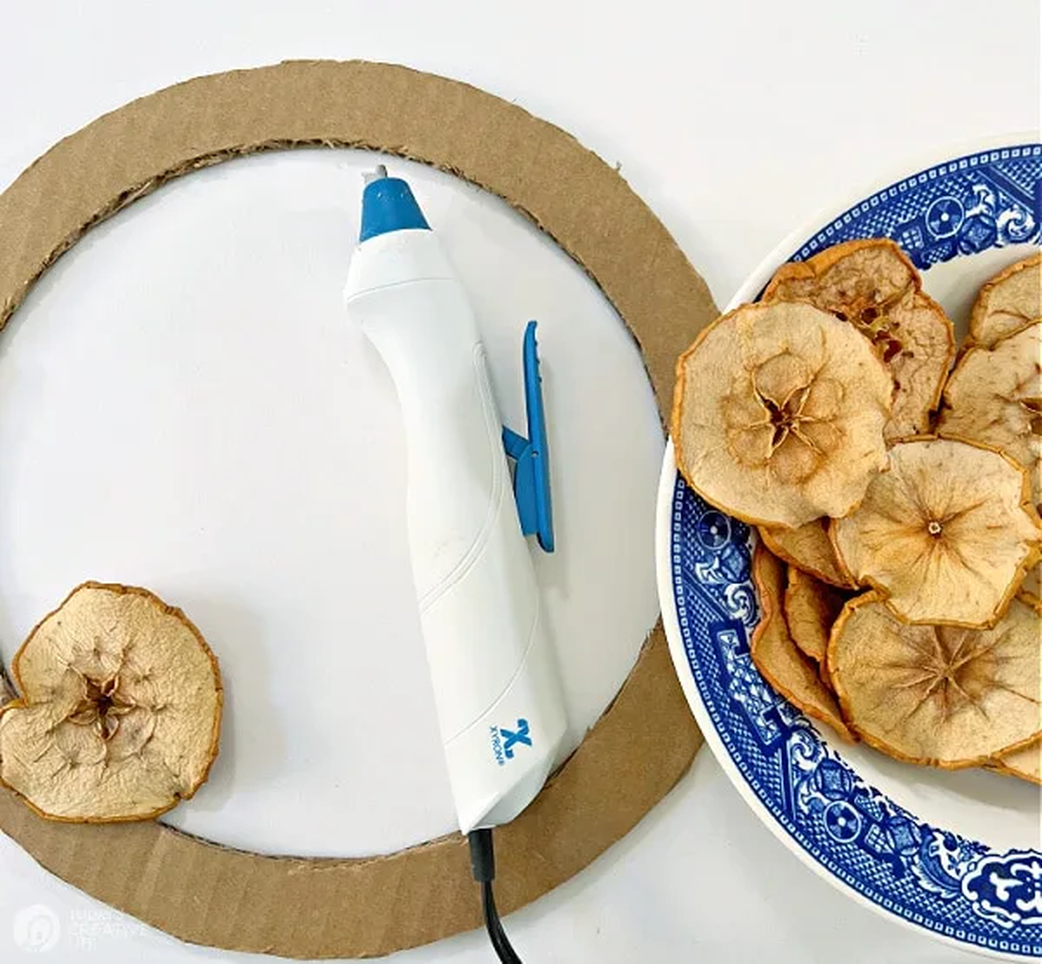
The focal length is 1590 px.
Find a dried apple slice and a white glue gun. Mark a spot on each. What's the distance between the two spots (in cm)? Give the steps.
Dried apple slice: at (780, 414), depth ≈ 44.0 cm
White glue gun: at (464, 513), depth ≈ 47.9 cm
Difference in the image plane ≈ 9.3 cm
Depth difference = 47.9 - 44.0 = 3.9 cm
Straight-line distance = √(difference in the image plane² + depth difference²) = √(9.3² + 3.9²) = 10.1 cm
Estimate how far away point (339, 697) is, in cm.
50.5
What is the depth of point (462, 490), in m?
0.480
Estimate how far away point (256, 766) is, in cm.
50.6
